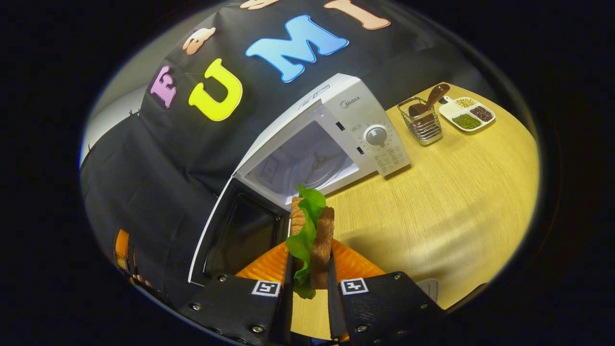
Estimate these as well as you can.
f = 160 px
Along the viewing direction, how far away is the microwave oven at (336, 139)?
12.1 inches.
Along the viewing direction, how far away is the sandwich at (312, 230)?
4.5 inches.
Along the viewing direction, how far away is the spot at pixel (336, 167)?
16.5 inches.
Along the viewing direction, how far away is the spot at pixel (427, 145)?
11.5 inches.
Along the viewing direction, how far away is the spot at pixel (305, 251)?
4.1 inches.
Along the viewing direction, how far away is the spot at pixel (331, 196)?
16.6 inches.
